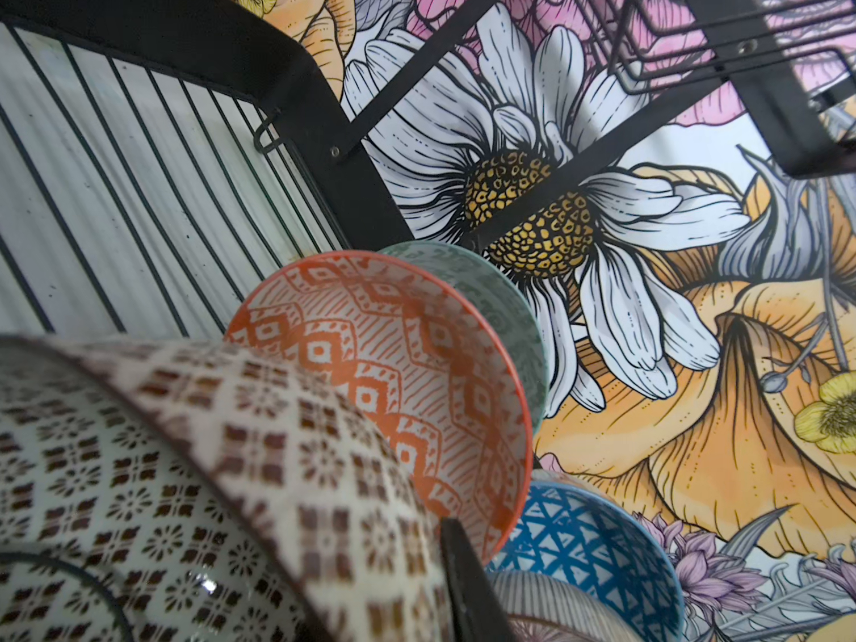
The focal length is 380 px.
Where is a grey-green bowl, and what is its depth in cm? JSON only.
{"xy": [494, 299], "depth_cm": 17.3}
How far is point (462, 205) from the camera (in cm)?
30.7
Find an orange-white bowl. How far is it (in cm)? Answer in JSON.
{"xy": [387, 364], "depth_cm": 17.5}
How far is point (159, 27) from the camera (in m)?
0.180
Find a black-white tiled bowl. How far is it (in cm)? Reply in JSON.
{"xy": [134, 464], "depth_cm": 10.7}
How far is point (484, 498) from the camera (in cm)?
13.5
